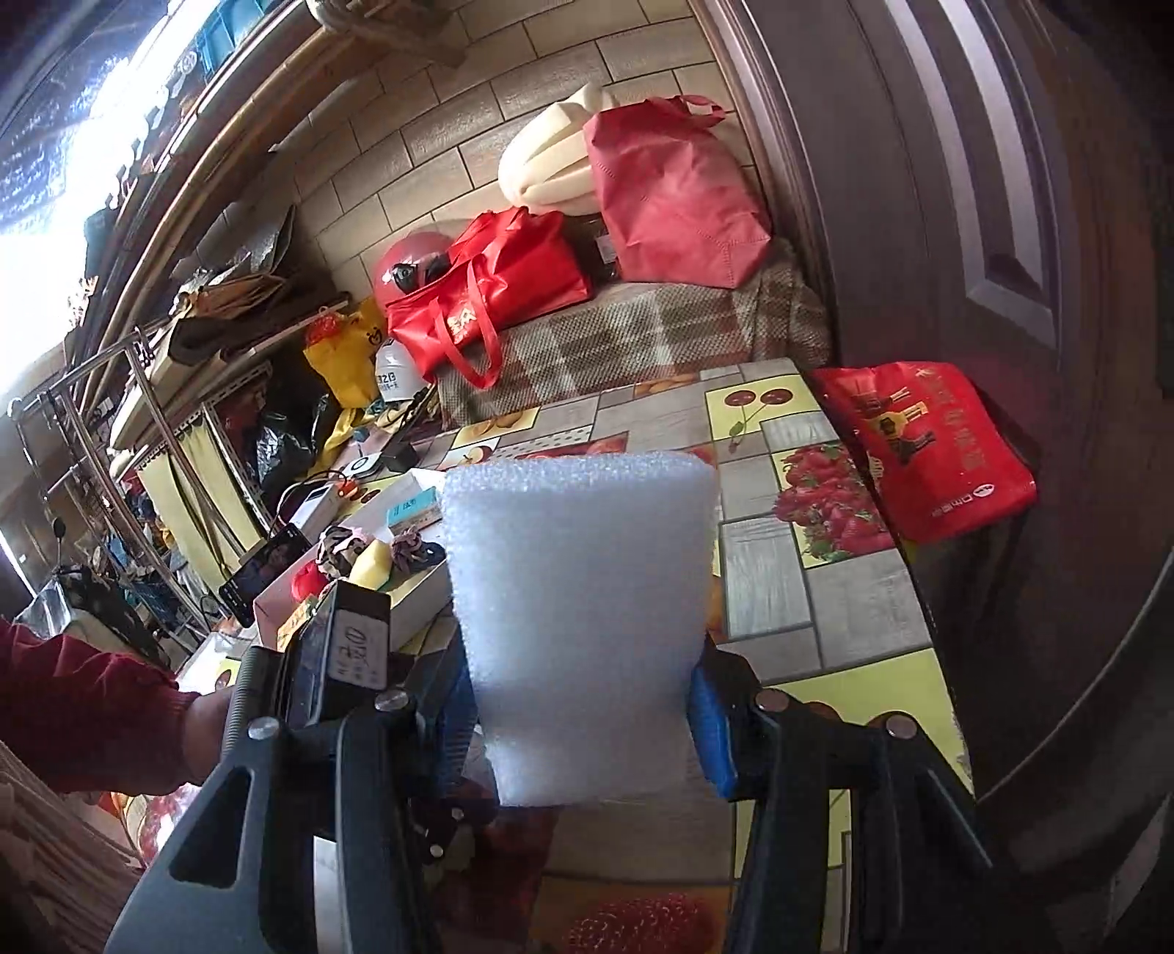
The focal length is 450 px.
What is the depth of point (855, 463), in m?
0.36
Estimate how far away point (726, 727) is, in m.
0.07
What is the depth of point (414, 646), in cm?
37.5
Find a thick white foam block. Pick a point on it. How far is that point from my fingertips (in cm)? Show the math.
Where the fingertips would meet: pixel (586, 621), depth ≈ 12.9 cm
Thick white foam block: pixel (577, 561), depth ≈ 7.8 cm
Forward = object depth − fingertip depth = 7.8 − 12.9 = -5.1 cm
Right of the fingertips ≈ -0.2 cm
Down from the fingertips ≈ -2.5 cm
Total distance = √(forward² + right² + down²) = √((-5.1)² + (-0.2)² + (-2.5)²) = 5.7 cm
